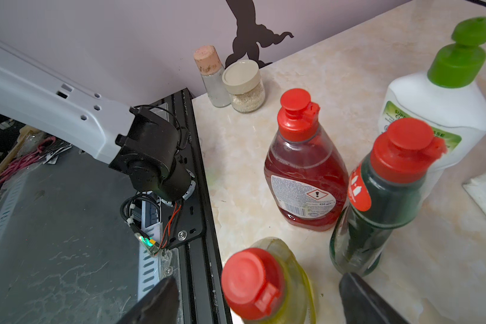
Q1. Suppose you tipped the photo onto its side so its top edge faced right. Which of the yellow-green dish soap bottle @ (266, 287) or the dark green bottle @ (387, 178) would sit nearer the right edge?
A1. the dark green bottle

Q2. If a person has spotted the dark green bottle @ (387, 178), is looking rightward in the picture the right advice for finding the yellow-green dish soap bottle @ (266, 287)?
A2. no

Q3. If the green cap @ (459, 60) were exchanged with the yellow-green dish soap bottle @ (266, 287), would the green cap @ (459, 60) have to travel rightward in the camera's view?
A3. no

Q4. Should someone who says the white dish soap bottle @ (439, 96) appears left of the gripper in the wrist camera view be corrected?
A4. yes

Q5. Rejecting the object shown higher in the frame, which of the dark green bottle @ (387, 178) or the white dish soap bottle @ (439, 96) would be chosen?
A5. the dark green bottle

Q6. Moving the yellow-green dish soap bottle @ (266, 287) and the green cap @ (459, 60) only sideways so that one eclipses the other as seen from the camera, which does the eclipsing, the green cap @ (459, 60) or the yellow-green dish soap bottle @ (266, 287)?
A6. the yellow-green dish soap bottle

